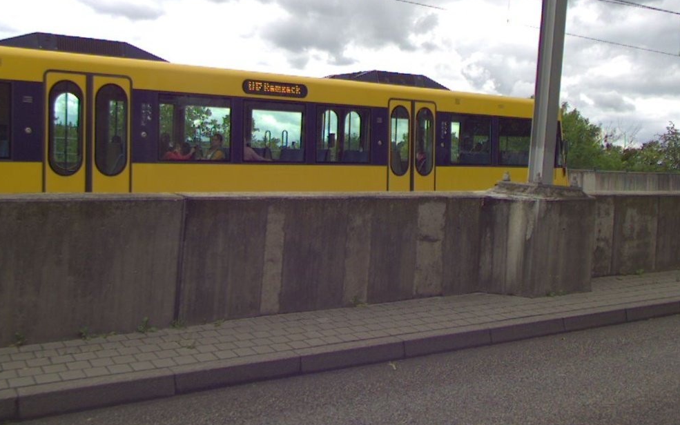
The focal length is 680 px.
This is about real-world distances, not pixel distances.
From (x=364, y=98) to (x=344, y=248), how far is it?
8.16 metres

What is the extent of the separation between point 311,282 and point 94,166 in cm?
604

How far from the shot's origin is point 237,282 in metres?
5.95

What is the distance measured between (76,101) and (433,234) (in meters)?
6.50

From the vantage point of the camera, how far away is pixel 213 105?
1482cm

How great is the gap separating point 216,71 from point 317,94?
7.52ft

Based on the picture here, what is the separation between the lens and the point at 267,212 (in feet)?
20.1

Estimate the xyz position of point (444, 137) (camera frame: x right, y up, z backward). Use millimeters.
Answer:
(2460, 1718, -16338)

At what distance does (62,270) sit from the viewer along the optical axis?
5.06m

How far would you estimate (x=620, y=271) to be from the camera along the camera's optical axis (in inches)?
358

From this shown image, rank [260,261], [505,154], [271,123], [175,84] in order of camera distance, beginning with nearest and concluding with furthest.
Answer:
[260,261] < [175,84] < [271,123] < [505,154]

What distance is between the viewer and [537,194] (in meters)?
7.65

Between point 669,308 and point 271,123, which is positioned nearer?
point 669,308

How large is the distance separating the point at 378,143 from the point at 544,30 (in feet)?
29.2

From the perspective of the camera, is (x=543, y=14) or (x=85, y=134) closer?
(x=543, y=14)

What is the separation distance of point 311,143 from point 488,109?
4873 millimetres

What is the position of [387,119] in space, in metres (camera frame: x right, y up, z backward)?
(1.23, 2.35, -17.84)

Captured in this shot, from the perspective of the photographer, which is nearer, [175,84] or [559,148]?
[175,84]

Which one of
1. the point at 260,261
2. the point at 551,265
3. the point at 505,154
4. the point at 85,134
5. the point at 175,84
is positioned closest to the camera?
the point at 260,261

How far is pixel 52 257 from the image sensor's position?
498cm

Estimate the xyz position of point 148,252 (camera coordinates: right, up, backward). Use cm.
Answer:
(-156, -31, -542)

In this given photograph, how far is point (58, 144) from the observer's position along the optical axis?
10.9 m

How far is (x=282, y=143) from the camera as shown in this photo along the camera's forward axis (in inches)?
609
